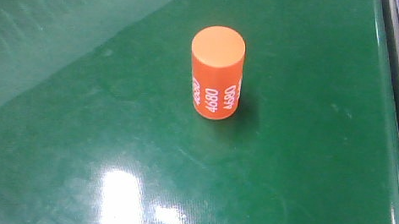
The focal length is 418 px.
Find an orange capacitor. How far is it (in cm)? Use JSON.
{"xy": [216, 72], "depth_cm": 34.3}
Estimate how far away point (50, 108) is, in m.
0.400
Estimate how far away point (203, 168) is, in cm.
38.0
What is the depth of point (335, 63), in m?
0.450
